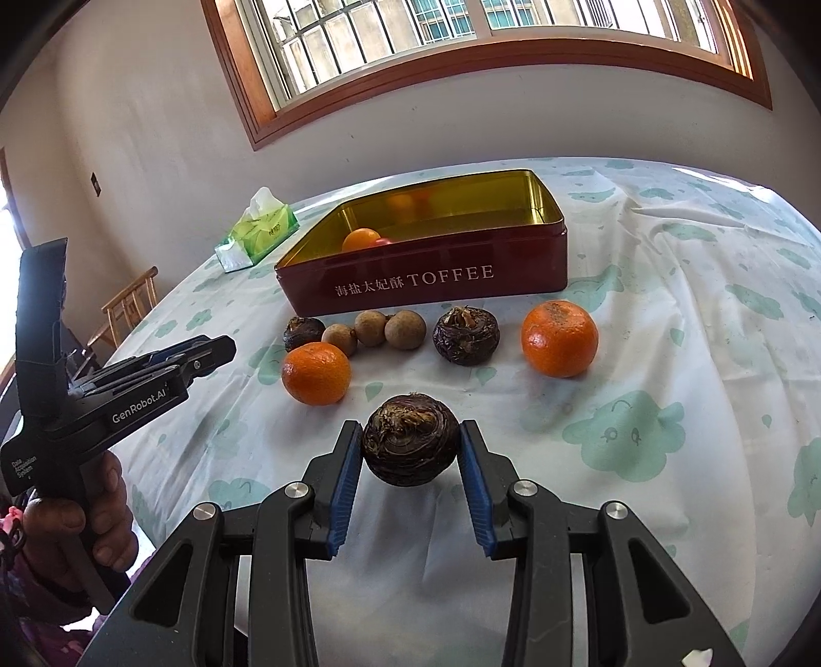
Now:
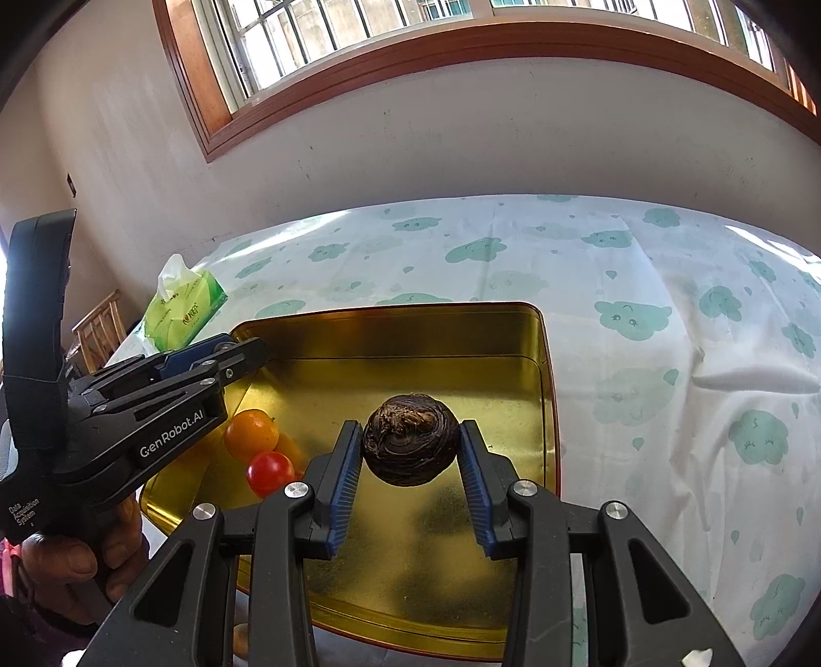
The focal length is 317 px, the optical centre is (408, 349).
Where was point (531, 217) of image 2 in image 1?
[524, 168]
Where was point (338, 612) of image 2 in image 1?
[441, 295]
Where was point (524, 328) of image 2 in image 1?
[522, 184]
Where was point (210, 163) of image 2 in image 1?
[256, 151]
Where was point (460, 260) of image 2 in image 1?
hidden
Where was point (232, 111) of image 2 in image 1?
[276, 108]
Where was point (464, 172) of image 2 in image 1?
[474, 151]
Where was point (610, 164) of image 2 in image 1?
[582, 138]
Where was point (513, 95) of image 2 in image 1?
[507, 93]
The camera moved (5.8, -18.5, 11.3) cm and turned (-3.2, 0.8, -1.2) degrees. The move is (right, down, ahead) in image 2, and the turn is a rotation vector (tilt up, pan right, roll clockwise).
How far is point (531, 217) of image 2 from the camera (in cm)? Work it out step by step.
Same point in image 1: (524, 168)
Lens distortion: too large to triangulate
Estimated depth ~ 34.4 cm
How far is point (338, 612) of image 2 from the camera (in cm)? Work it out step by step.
Same point in image 1: (441, 295)
Lens distortion: too large to triangulate
Estimated depth ~ 11.6 cm
